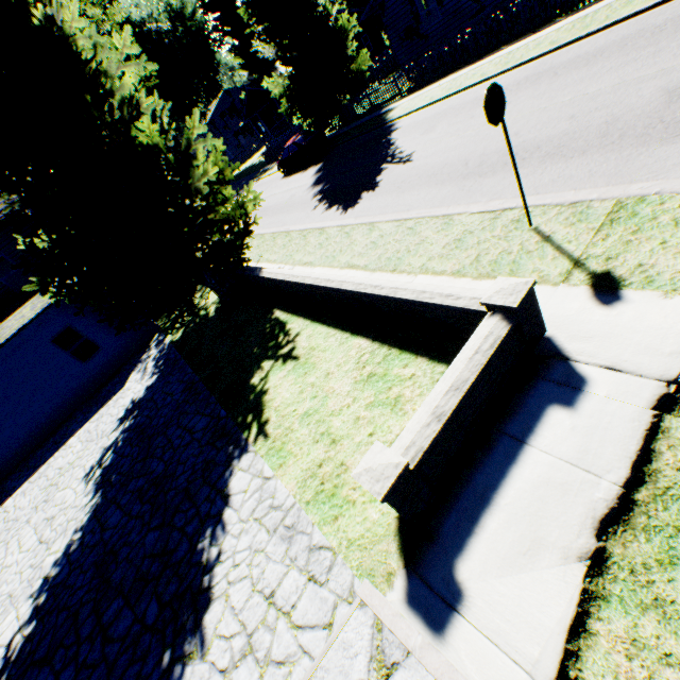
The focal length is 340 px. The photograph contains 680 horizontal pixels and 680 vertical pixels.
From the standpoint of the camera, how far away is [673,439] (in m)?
2.96

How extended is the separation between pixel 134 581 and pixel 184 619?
1631mm

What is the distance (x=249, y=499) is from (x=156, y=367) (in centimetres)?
861

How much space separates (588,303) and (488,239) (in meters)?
2.49

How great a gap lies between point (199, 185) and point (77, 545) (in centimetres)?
928

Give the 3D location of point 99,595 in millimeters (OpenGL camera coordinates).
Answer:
(-4100, -4354, -5793)

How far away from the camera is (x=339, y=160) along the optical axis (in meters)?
18.4

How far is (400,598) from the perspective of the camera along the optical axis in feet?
10.8

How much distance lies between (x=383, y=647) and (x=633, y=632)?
2005mm

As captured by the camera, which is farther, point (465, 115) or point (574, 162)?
point (465, 115)

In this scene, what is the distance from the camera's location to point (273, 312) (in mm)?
9703

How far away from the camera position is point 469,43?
15961 mm

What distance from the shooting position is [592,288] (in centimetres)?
440

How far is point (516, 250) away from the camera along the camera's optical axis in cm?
568

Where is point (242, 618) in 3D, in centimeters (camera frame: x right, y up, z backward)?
(-118, -338, -412)

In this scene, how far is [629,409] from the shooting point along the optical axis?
10.8 ft

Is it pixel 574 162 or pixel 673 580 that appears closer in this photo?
pixel 673 580

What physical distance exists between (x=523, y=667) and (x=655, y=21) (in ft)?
46.3

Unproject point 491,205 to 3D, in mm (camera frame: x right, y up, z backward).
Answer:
(3225, 2863, -7242)

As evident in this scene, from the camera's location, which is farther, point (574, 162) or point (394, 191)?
point (394, 191)

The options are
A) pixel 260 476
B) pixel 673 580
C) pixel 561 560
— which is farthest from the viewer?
pixel 260 476

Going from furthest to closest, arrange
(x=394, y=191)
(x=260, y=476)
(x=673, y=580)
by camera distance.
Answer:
1. (x=394, y=191)
2. (x=260, y=476)
3. (x=673, y=580)

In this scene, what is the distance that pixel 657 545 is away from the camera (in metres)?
2.59
